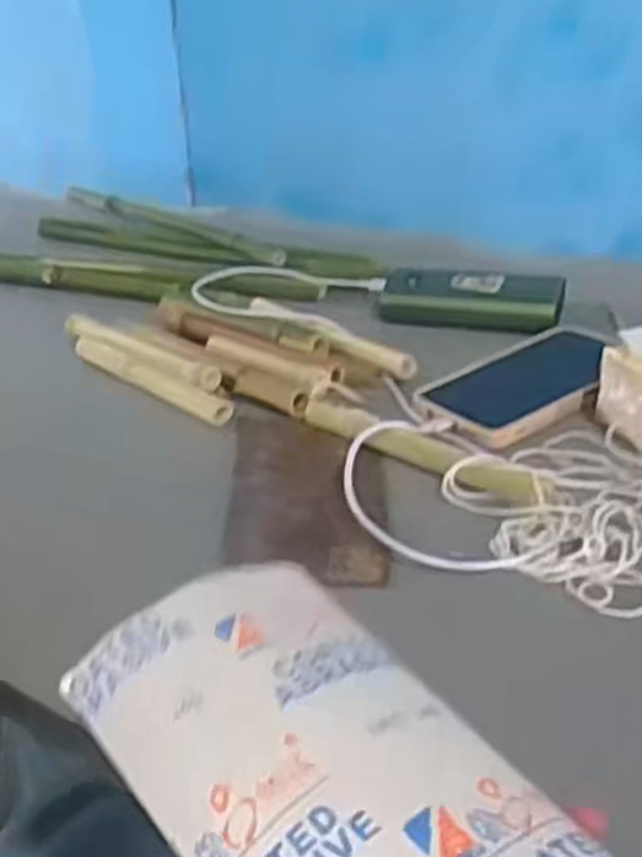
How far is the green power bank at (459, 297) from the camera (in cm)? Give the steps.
Edge pixels: (376, 296), (563, 306)
Actual size ≈ 15.5 cm
Size in the image = √((563 − 376)² + (306 − 296)²) = 187 px
Focal length ≈ 980 px
Depth = focal length × actual size / size in the image = 980 × 15.5 / 187 = 81.2 cm
